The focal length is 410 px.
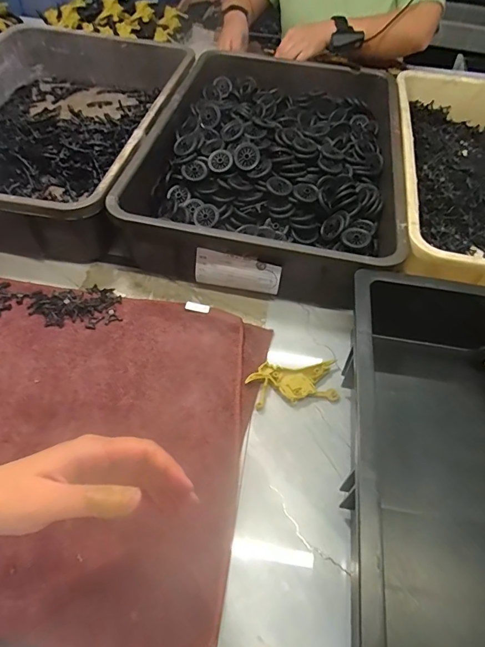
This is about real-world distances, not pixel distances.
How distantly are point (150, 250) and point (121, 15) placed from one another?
66.4cm

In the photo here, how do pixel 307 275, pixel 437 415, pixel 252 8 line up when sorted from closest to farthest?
pixel 437 415 → pixel 307 275 → pixel 252 8

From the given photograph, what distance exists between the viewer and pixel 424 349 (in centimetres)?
49.3

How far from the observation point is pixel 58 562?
1.120 ft

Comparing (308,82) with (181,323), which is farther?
(308,82)

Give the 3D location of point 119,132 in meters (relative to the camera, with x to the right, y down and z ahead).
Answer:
(-0.202, -0.312, 0.671)

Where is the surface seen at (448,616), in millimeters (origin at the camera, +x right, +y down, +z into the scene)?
(175, 249, 349)

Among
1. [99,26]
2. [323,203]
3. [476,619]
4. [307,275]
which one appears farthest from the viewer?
[99,26]

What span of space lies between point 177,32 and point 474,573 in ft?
3.665

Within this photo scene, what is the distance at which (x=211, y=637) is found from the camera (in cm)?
31.4

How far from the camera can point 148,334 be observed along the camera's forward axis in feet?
1.595

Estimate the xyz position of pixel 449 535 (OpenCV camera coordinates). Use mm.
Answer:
(197, 201, 391)

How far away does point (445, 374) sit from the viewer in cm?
47.5

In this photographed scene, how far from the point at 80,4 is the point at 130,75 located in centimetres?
22.4

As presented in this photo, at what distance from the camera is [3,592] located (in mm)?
325

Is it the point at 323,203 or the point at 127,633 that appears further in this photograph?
the point at 323,203

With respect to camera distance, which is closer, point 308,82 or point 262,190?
point 262,190

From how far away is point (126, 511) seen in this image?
0.788ft

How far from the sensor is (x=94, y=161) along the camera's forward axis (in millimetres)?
627

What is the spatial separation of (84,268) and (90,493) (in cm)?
37.7

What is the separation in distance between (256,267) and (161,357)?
0.508ft

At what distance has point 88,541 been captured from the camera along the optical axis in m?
0.352

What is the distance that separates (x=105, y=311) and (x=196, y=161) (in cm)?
25.9
